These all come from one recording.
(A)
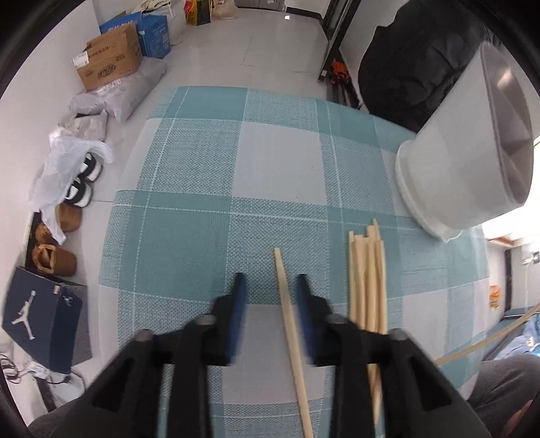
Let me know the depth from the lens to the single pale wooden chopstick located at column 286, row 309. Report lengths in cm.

Around 12.6 cm.

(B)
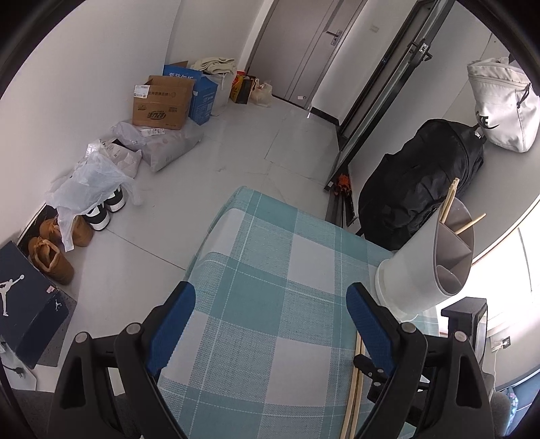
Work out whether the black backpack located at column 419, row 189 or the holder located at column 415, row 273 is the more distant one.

The black backpack.

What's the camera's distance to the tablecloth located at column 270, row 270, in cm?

Around 24.1 cm.

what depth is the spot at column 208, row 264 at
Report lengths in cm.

Around 21.6 cm.

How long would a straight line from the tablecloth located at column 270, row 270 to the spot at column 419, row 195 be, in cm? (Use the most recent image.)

Around 42.6 cm.

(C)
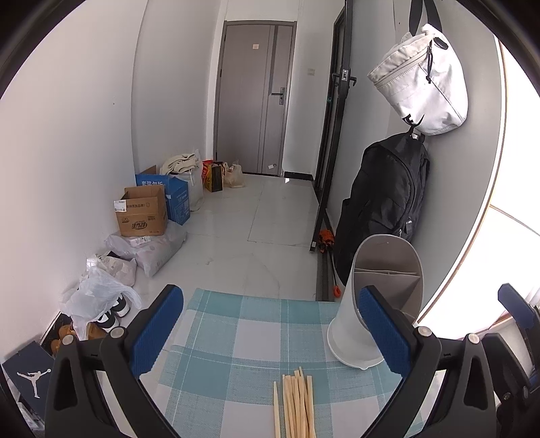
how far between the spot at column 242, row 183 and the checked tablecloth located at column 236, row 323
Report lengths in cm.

Around 184.5 cm.

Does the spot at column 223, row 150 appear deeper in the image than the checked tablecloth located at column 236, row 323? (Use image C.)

Yes.

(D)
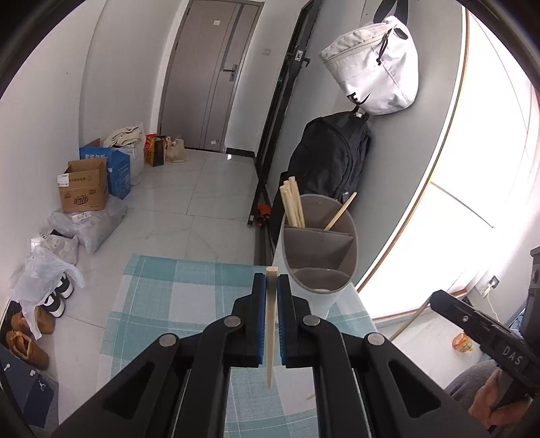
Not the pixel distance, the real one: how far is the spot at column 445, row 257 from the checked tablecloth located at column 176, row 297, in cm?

Around 82.9 cm.

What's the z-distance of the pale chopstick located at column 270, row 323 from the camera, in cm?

Around 11.5 cm.

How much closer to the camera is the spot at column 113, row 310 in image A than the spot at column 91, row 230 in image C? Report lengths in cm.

62.8 cm.

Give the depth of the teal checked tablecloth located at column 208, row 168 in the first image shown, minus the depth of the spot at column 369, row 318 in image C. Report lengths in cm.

5.5 cm.

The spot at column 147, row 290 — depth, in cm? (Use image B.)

Around 53.6 cm.

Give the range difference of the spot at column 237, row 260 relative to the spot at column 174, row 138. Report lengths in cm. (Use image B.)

Around -57.6 cm.

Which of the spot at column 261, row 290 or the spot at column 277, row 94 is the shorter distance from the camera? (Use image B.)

The spot at column 261, row 290.

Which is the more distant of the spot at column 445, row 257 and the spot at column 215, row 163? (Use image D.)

The spot at column 215, row 163.

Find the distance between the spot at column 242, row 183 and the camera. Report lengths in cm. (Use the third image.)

Around 203.5 cm.

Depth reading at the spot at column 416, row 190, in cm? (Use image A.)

Around 14.4 cm.

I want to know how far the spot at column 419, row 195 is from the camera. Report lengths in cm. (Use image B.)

Around 40.7 cm.

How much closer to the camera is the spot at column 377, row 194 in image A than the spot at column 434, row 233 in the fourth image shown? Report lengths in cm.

28.1 cm.

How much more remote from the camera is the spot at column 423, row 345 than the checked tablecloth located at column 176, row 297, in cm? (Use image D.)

Around 48.2 cm.

